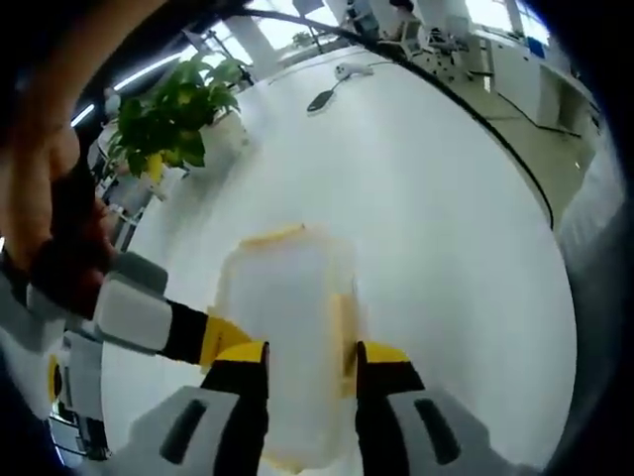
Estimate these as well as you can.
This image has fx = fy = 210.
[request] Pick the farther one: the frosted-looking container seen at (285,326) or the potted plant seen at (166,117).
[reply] The potted plant
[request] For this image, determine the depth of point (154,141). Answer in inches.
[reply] 11.2 inches
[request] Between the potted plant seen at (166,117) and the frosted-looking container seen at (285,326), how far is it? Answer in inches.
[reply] 16.8 inches
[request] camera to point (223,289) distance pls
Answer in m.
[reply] 0.267 meters
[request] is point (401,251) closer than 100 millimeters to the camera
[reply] No
